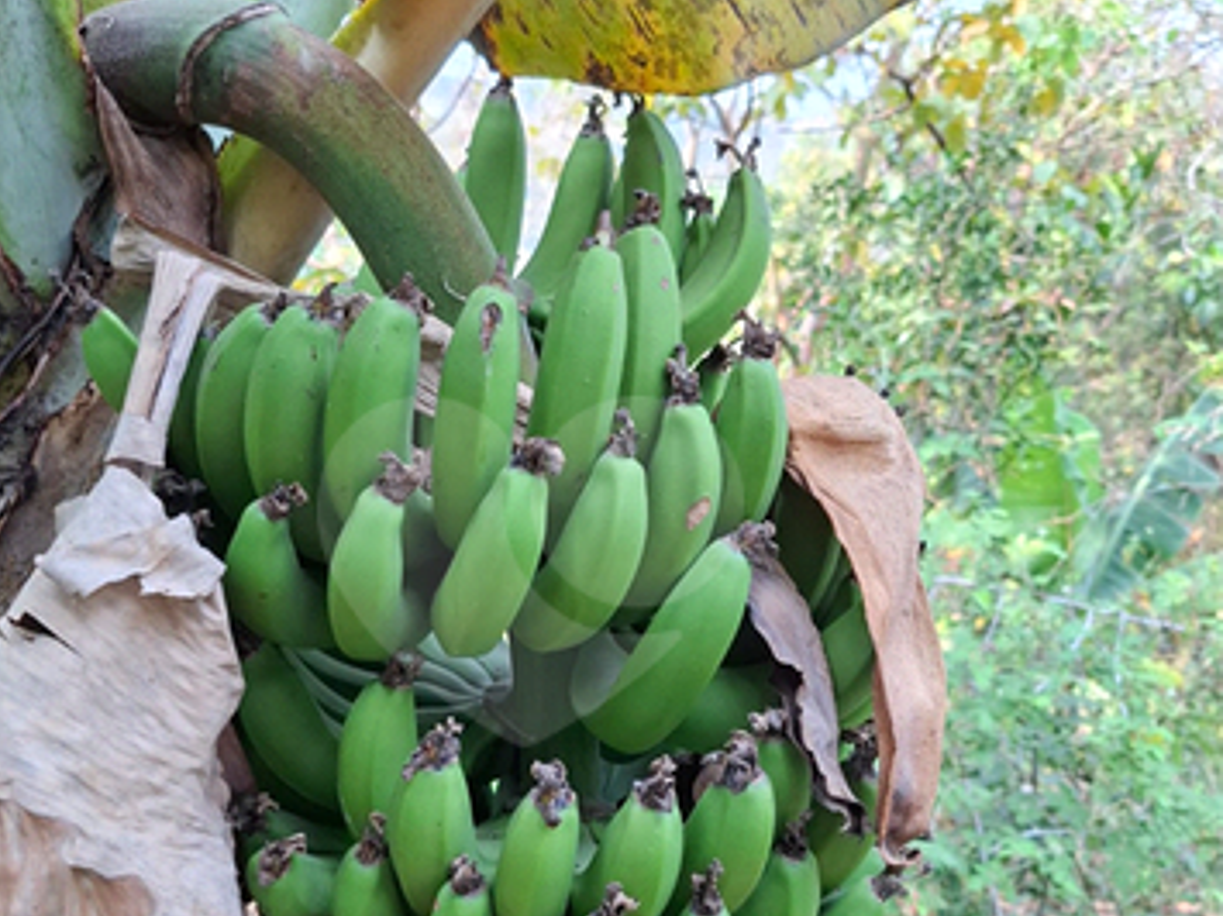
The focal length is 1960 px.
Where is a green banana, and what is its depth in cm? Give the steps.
Location: (580, 370)
Endpoints: (552, 535), (601, 246)
Apparent size = sqrt((601 - 552)**2 + (535 - 246)**2) = 293 px
Physical size ~ 12.6 cm
Depth = focal length * physical size / apparent size = 1960 * 12.6 / 293 = 84.3 cm
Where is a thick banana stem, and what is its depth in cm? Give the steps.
Location: (301, 129)
Endpoints: (111, 5), (494, 266)
Apparent size = sqrt((494 - 111)**2 + (266 - 5)**2) = 463 px
Physical size ~ 21.1 cm
Depth = focal length * physical size / apparent size = 1960 * 21.1 / 463 = 89.3 cm
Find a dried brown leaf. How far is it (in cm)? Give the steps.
Location: (883, 573)
Endpoints: (838, 377), (928, 828)
Apparent size = sqrt((928 - 838)**2 + (828 - 377)**2) = 460 px
Physical size ~ 20.8 cm
Depth = focal length * physical size / apparent size = 1960 * 20.8 / 460 = 88.6 cm
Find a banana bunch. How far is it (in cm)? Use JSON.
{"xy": [552, 714], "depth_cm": 88.5}
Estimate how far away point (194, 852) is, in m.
0.745
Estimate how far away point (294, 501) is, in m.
0.822
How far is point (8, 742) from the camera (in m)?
0.732
